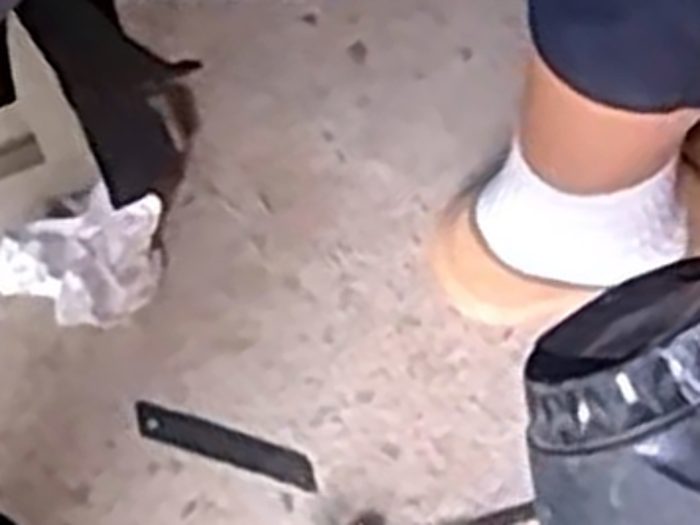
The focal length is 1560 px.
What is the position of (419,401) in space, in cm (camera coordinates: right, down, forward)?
(3.5, 7.1, 79.9)

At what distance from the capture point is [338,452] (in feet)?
2.621

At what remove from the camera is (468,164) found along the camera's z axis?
2.688ft

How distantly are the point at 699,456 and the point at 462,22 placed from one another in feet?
1.861

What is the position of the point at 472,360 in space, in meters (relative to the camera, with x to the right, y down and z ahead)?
(0.062, 0.050, 0.798)

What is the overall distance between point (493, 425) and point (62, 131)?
263mm

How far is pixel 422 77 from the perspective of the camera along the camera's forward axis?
831mm

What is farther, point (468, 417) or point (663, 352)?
point (468, 417)

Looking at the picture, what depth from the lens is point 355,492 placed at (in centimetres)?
79.2

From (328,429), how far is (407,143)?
0.507 feet

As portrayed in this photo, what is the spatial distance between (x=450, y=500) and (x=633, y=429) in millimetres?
495

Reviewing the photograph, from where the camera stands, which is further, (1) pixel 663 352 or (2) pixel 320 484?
(2) pixel 320 484

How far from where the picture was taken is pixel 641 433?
0.296 metres

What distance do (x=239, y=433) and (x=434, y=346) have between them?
108 mm

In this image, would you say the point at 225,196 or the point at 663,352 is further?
the point at 225,196

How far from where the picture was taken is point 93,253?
2.608 ft

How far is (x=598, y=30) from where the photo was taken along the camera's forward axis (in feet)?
1.709

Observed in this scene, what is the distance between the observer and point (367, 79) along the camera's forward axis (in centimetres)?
83.3

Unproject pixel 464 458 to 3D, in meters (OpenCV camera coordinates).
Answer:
(0.058, 0.099, 0.787)

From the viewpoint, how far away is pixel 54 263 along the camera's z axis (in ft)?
2.606

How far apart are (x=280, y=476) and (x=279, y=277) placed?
102mm
